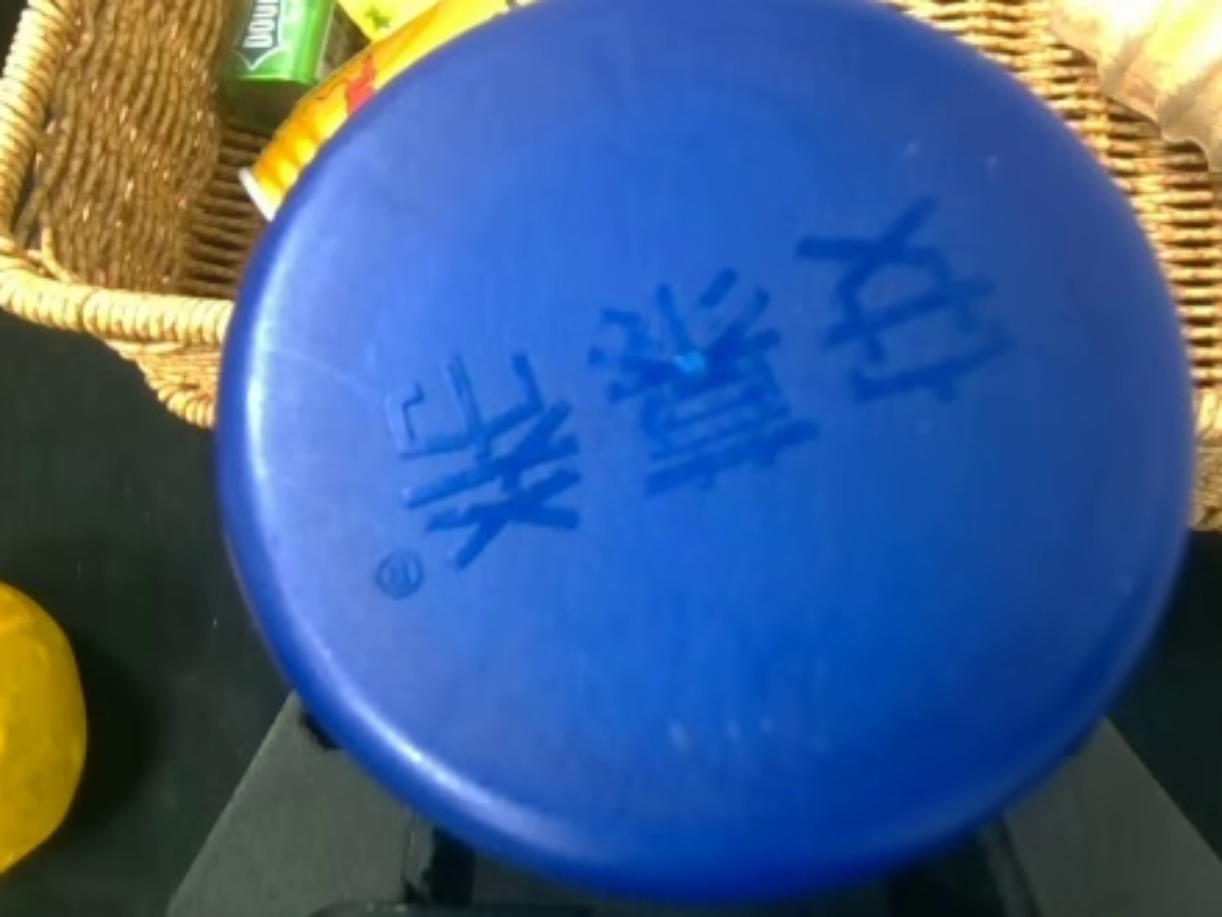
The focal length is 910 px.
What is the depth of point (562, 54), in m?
0.066
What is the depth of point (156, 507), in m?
0.232
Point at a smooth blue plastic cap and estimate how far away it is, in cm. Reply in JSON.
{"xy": [704, 384], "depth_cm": 6.0}
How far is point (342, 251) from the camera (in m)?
0.064
